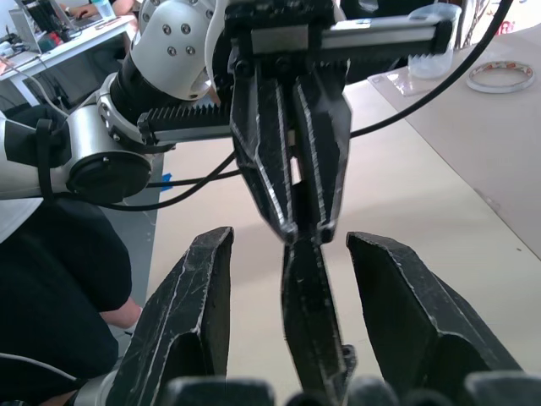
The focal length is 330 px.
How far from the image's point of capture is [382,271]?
7.7 cm

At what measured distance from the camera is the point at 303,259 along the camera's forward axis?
3.35 inches

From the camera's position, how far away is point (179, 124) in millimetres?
149

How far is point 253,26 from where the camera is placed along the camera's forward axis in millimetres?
107

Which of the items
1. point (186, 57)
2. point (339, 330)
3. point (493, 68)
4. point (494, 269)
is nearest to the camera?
point (339, 330)

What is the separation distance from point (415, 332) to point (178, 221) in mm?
429

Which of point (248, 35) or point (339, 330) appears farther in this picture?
point (248, 35)

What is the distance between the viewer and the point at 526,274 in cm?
29.6

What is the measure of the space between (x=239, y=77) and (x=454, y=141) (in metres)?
0.43

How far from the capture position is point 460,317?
0.203 ft

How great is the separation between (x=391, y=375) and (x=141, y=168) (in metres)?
0.25

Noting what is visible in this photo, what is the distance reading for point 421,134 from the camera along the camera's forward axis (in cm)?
47.6

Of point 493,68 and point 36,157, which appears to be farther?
point 493,68

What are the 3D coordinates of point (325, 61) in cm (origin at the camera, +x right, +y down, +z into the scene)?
(1.9, -4.7, 11.3)

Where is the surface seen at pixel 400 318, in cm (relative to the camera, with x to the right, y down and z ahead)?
(2.7, 2.5, 7.0)

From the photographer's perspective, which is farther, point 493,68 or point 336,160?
point 493,68

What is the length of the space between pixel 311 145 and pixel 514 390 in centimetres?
6.9

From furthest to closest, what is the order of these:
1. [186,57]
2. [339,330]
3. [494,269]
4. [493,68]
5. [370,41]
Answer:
[493,68] → [494,269] → [186,57] → [370,41] → [339,330]

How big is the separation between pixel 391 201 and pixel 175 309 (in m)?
0.37

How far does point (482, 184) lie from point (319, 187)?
377 millimetres

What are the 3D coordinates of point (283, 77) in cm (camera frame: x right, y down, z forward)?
(0.4, -4.2, 11.4)

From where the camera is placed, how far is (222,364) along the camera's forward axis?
2.79 inches

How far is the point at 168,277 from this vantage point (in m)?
0.07
